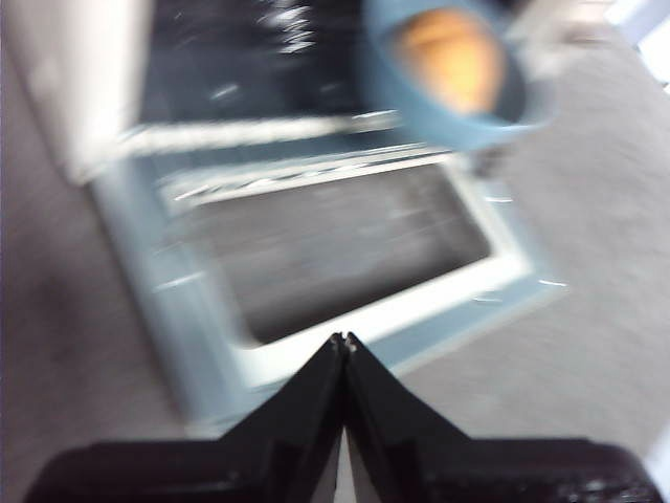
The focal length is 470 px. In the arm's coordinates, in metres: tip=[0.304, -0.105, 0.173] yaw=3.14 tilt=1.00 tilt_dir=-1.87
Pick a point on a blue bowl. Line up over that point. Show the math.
Blue bowl: at (389, 86)
Going straight down, the gripper lands at: (216, 466)
Gap right in the image ≈ 0.063 m
Gap up in the image ≈ 0.218 m
Image right, in the arm's axes = (cos(yaw), sin(yaw)) = (cos(3.14), sin(3.14)) = (-1.000, 0.002)
Image up, in the arm's axes = (-sin(yaw), cos(yaw)) = (-0.002, -1.000)
Move = gap right · image right + gap up · image up = 0.063 · (-1.000, 0.002) + 0.218 · (-0.002, -1.000) = (-0.063, -0.218) m
Target = tip + move = (0.304, -0.105) + (-0.063, -0.218) = (0.241, -0.323) m
Length of the move = √((-0.063)² + (-0.218)²) = 0.227 m
Lined up before moving (within 0.02 m)? 0.227 ≥ 0.02, so no
